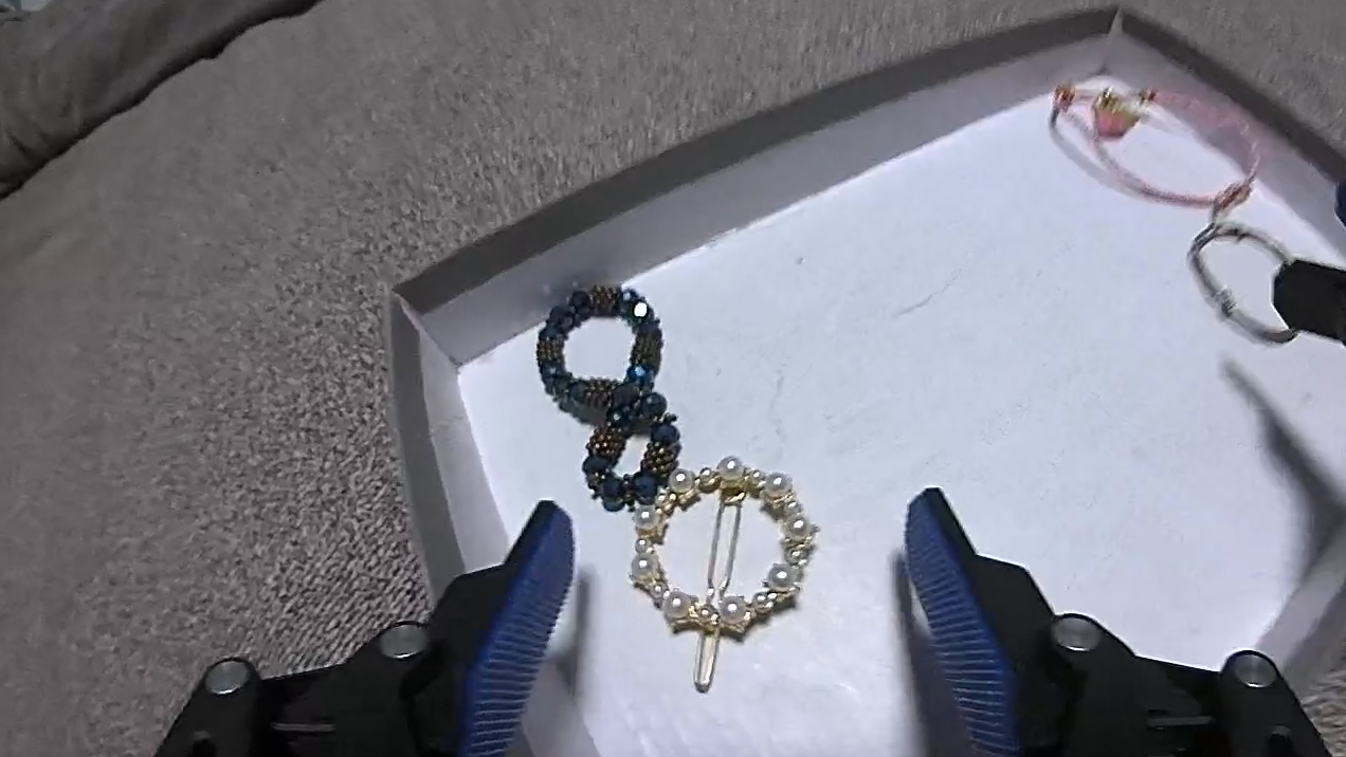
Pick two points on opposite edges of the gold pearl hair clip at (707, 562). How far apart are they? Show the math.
Physical size ≈ 4.1 cm
Opposite edges: (660, 611), (790, 480)
Apparent size = sqrt((790 - 660)^2 + (611 - 480)^2) = 185 px
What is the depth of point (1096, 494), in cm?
13.6
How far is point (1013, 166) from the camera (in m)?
0.204
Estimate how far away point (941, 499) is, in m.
0.111
